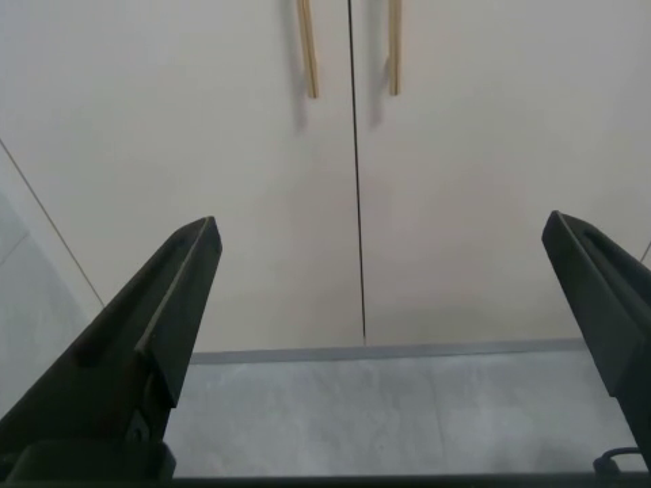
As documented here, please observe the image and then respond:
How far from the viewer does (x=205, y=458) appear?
2.401 ft

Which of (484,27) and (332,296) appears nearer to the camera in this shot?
(484,27)

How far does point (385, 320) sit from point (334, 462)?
9.55 inches

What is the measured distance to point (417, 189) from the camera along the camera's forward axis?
1.742ft

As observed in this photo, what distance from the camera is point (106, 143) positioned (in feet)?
1.65

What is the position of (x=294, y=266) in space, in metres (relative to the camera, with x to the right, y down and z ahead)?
(-0.042, 0.032, 0.621)

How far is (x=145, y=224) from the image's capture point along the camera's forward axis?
0.58 metres

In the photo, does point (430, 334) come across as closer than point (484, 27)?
No

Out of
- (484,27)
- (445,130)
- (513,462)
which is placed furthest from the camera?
(513,462)

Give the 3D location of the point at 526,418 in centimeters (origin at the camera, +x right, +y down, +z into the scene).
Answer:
(33.8, 29.3, 71.9)

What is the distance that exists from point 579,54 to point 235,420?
0.73 metres

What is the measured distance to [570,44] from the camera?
413 millimetres

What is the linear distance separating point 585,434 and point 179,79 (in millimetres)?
774

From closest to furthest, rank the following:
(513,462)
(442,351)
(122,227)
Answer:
(122,227) < (513,462) < (442,351)

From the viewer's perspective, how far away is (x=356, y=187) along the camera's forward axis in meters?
0.53

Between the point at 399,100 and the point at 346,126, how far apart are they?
0.06m

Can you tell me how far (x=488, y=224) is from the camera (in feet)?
1.85

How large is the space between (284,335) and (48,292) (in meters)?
0.34

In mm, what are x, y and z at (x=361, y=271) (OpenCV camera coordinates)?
(51, 40, 626)

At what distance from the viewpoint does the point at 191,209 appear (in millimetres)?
560

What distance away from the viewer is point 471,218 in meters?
0.56

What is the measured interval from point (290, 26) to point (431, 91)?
152 millimetres

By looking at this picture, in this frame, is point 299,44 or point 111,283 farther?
point 111,283
